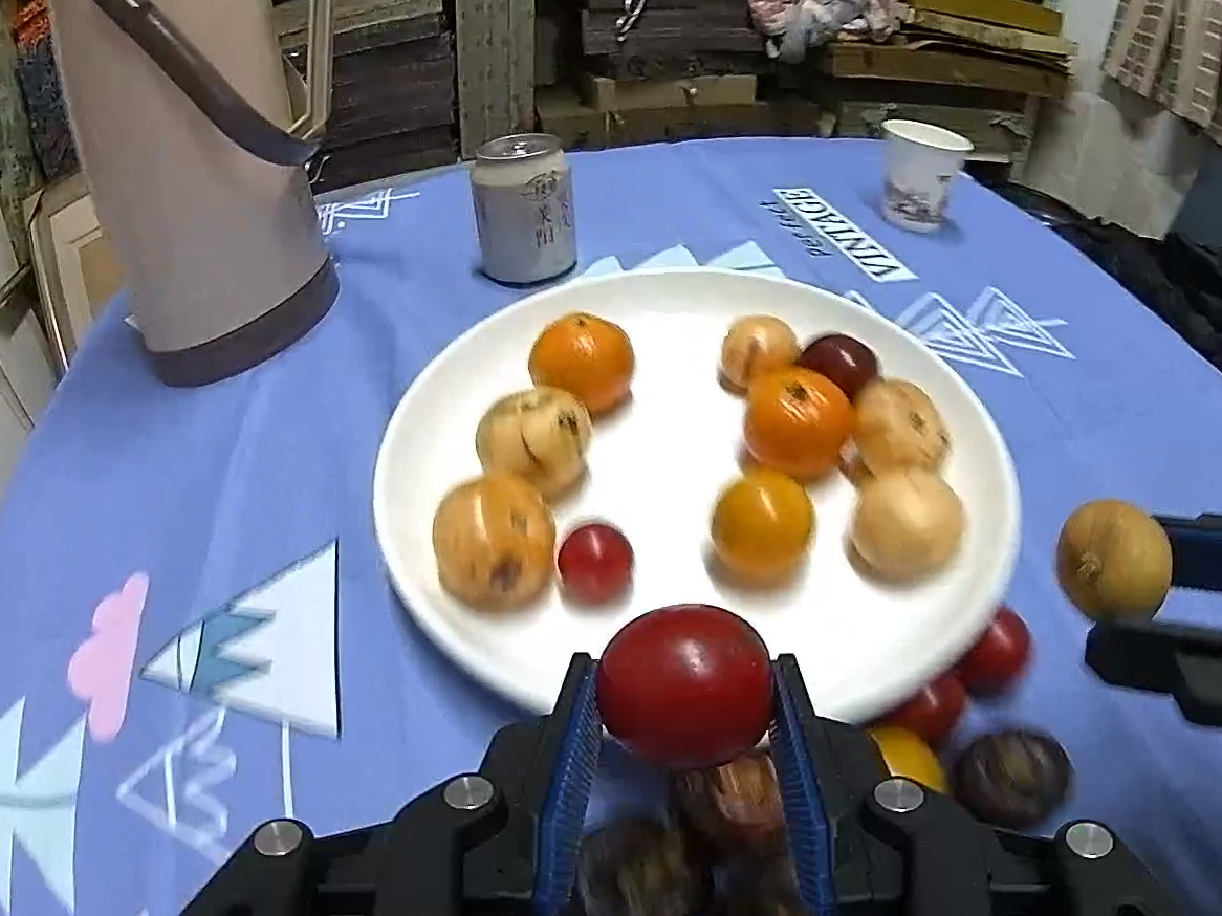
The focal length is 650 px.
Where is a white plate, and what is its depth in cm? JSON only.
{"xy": [432, 551], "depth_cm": 22.2}
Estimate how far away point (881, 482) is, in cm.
23.3
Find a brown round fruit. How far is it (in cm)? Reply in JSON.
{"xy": [1115, 559], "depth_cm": 10.7}
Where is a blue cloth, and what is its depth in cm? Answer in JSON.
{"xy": [191, 467], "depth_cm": 28.2}
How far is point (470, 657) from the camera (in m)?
0.18
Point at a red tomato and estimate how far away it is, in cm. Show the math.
Pixel: (685, 684)
Edge pixels: (598, 695), (772, 679)
Size in the image = √((772 - 598)² + (695 - 679)²) = 175 px
Physical size ≈ 3.1 cm
Depth = focal length · physical size / size in the image = 650 · 3.1 / 175 = 11.5 cm
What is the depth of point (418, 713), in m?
0.20
